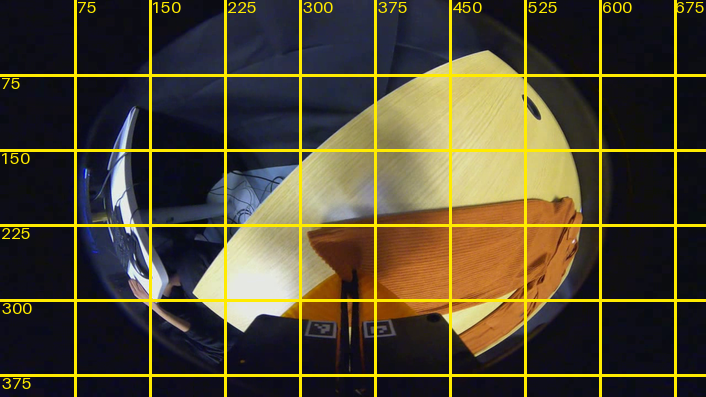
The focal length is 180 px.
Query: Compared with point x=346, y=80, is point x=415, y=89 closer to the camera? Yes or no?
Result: Yes.
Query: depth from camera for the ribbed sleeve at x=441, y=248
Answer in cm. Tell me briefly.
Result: Roughly 13.5 cm from the viewpoint.
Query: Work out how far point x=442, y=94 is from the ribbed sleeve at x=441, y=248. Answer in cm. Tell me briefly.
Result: About 16.8 cm, straight-line.
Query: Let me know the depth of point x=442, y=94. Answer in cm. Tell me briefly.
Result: Depth: 12.6 cm.
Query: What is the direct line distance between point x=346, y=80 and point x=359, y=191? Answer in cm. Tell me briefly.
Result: I get 46.2 cm.
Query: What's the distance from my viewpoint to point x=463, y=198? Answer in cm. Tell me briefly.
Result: Close to 13.4 cm.
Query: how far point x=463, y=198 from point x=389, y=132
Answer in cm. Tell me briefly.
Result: roughly 9.1 cm
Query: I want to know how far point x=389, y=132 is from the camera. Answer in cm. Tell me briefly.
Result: 13.1 cm from the camera.
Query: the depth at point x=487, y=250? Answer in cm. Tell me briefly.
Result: That's 13.6 cm.
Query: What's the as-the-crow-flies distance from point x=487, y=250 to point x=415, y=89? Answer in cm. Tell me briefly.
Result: 19.6 cm or so.
